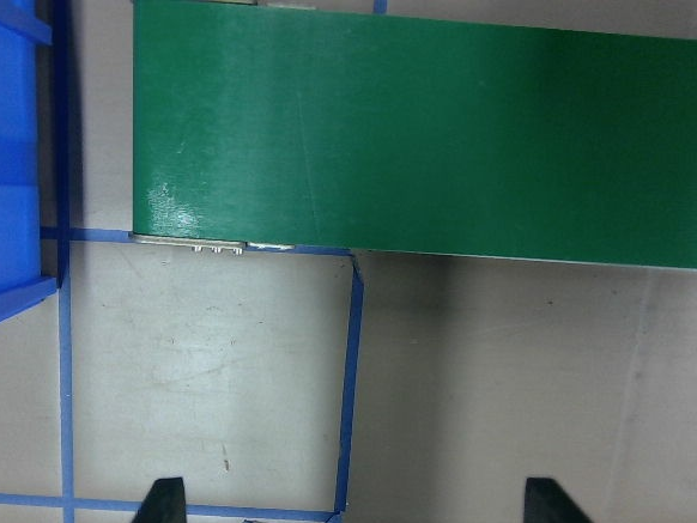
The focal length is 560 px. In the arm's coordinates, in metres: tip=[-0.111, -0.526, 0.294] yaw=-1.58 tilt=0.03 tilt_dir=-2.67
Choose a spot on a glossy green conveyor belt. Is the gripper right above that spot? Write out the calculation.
Glossy green conveyor belt: at (294, 126)
Spot straight below the gripper: (329, 308)
Gap right in the image ~ -0.024 m
Gap up in the image ~ 0.137 m
Image right, in the arm's axes = (cos(yaw), sin(yaw)) = (cos(-1.58), sin(-1.58)) = (-0.009, -1.000)
Image up, in the arm's axes = (-sin(yaw), cos(yaw)) = (1.000, -0.009)
Move = gap right * image right + gap up * image up = -0.024 * (-0.009, -1.000) + 0.137 * (1.000, -0.009) = (0.137, 0.023) m
Goal = tip + move = (-0.111, -0.526) + (0.137, 0.023) = (0.026, -0.503) m
Length of the move = sqrt(0.137**2 + 0.023**2) = 0.139 m
Lined up (within 0.02 m)? 0.139 >= 0.02, so no
